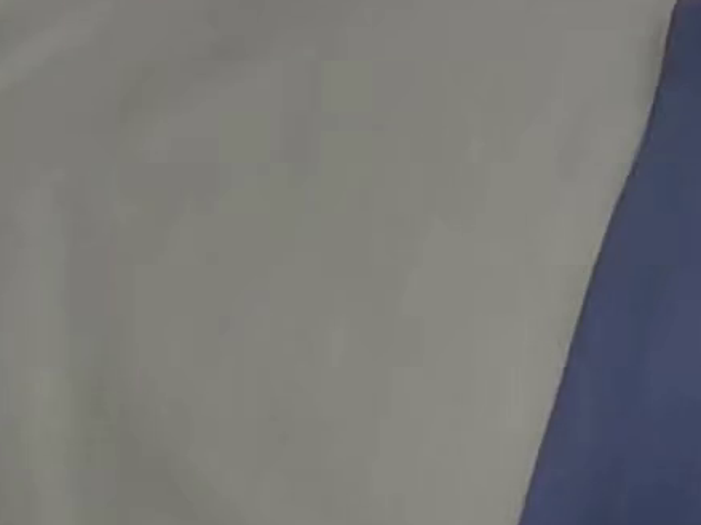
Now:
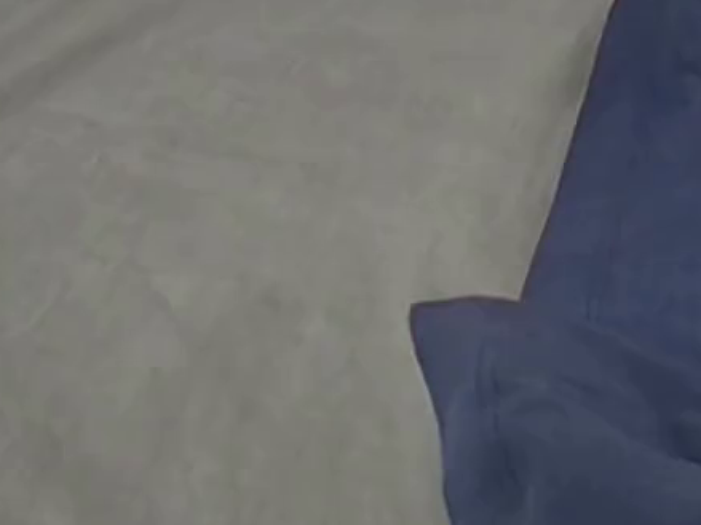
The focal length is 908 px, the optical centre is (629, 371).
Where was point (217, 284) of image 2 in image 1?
[356, 224]
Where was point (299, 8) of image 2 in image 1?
[405, 21]
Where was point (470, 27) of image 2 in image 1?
[551, 38]
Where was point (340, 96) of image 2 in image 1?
[448, 88]
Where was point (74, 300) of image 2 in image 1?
[233, 235]
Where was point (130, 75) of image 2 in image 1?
[264, 70]
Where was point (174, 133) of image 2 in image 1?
[309, 114]
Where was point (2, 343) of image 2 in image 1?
[170, 266]
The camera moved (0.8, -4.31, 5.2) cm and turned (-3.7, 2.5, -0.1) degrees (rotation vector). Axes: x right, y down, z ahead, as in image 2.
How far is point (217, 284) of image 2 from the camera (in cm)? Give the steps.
Match in image 1: (356, 224)
Lens distortion: too large to triangulate
Depth by eye ≈ 22.3 cm
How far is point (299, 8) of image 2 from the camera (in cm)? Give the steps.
Match in image 1: (405, 21)
Lens distortion: too large to triangulate
Depth by eye ≈ 30.2 cm
